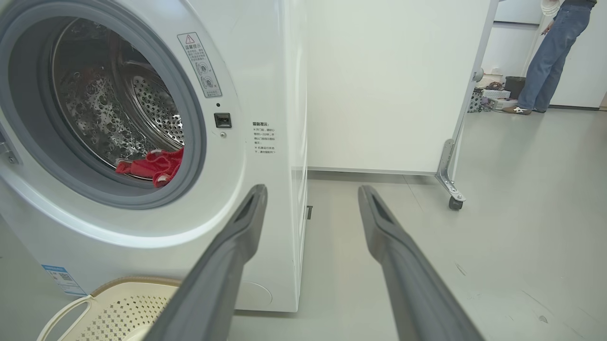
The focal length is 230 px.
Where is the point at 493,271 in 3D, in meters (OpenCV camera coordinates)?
(0.527, 0.285, 0.626)

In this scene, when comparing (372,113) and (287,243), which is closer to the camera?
(287,243)

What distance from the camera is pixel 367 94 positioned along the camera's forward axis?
0.844 m

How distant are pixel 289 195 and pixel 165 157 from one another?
0.853ft

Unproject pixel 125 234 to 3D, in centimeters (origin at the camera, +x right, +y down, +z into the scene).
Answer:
(-33.4, 12.4, 43.1)

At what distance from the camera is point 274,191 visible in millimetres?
348

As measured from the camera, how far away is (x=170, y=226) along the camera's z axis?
1.366 feet

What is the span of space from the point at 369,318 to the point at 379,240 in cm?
55.2

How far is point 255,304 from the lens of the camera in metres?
0.490

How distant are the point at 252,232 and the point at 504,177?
1.383 metres

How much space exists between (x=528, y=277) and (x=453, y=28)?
0.759 meters

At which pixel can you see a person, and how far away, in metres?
(545, 61), 1.898 metres

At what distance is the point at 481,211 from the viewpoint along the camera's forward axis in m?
0.852

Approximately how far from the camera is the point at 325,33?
29.77 inches

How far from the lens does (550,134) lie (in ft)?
5.293

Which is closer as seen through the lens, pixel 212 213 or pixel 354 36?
pixel 212 213

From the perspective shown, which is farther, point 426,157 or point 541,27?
point 541,27

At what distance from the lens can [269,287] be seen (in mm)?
460
